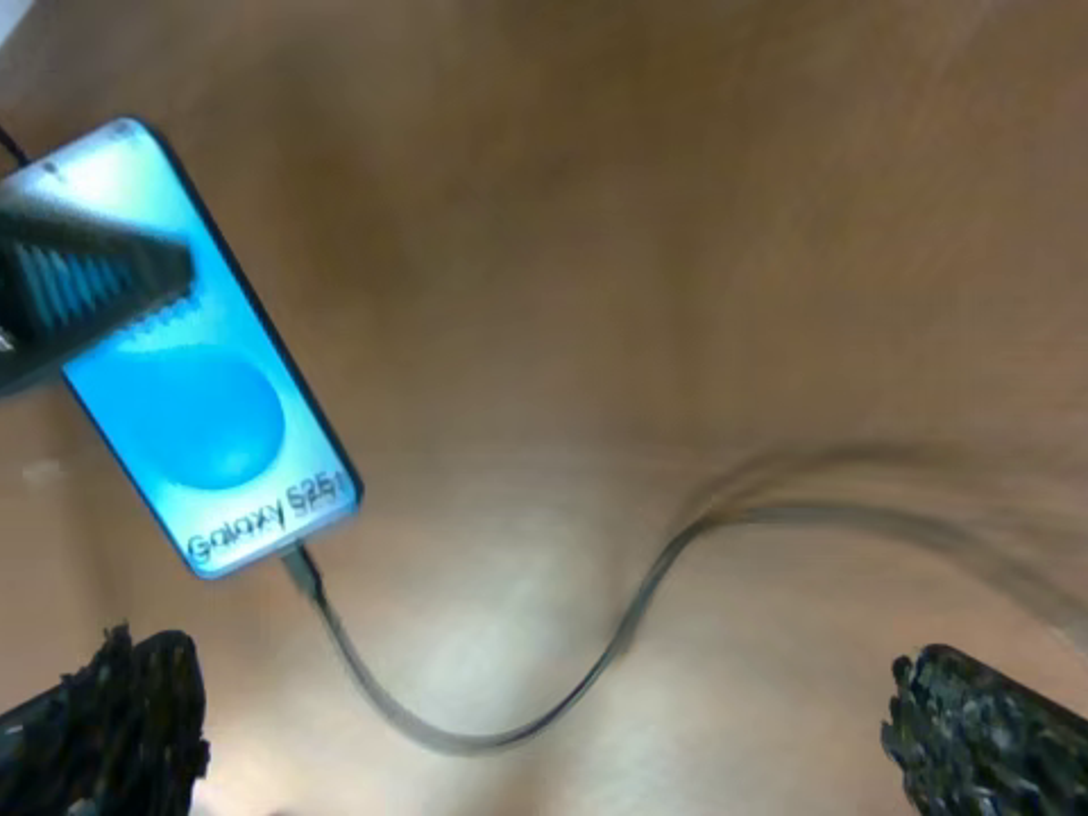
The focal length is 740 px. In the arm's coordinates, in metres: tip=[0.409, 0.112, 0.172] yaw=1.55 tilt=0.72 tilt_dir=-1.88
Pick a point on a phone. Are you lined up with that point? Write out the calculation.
Phone: at (191, 388)
Where the gripper would land if it went straight down: (933, 413)
Offset right in the image ≈ -0.209 m
Offset up in the image ≈ 0.000 m
Image right, in the arm's axes = (cos(yaw), sin(yaw)) = (cos(1.55), sin(1.55)) = (0.021, 1.000)
Image up, in the arm's axes = (-sin(yaw), cos(yaw)) = (-1.000, 0.021)
Move = offset right * image right + offset up * image up = -0.209 * (0.021, 1.000) + 0.000 * (-1.000, 0.021) = (-0.004, -0.209) m
New position = tip + move = (0.409, 0.112) + (-0.004, -0.209) = (0.405, -0.097) m
Distance to move = sqrt((-0.004)^2 + (-0.209)^2) = 0.209 m
Lined up (within 0.02 m)? 0.209 >= 0.02, so no
